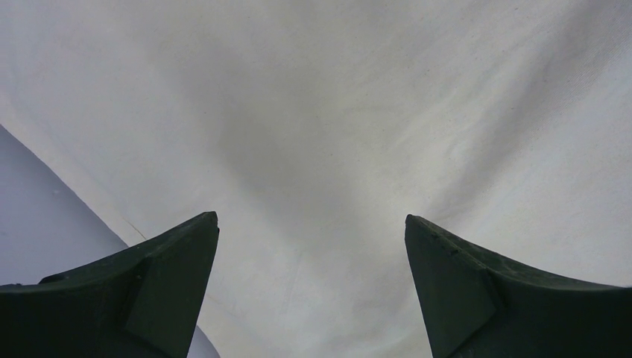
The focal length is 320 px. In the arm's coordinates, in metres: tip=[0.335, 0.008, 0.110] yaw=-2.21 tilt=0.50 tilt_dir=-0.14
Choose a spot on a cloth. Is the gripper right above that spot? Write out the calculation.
Cloth: at (321, 117)
Spot straight below the gripper: (345, 151)
Error right in the image ≈ -0.018 m
Error up in the image ≈ 0.024 m
Image right, in the arm's axes = (cos(yaw), sin(yaw)) = (cos(-2.21), sin(-2.21)) = (-0.597, -0.803)
Image up, in the arm's axes = (-sin(yaw), cos(yaw)) = (0.803, -0.597)
Move = error right * image right + error up * image up = -0.018 * (-0.597, -0.803) + 0.024 * (0.803, -0.597) = (0.030, 0.000) m
Target = tip + move = (0.335, 0.008) + (0.030, 0.000) = (0.365, 0.008) m
Length of the move = sqrt(0.030^2 + 0.000^2) = 0.030 m
Lined up (within 0.02 m)? 0.030 >= 0.02, so no
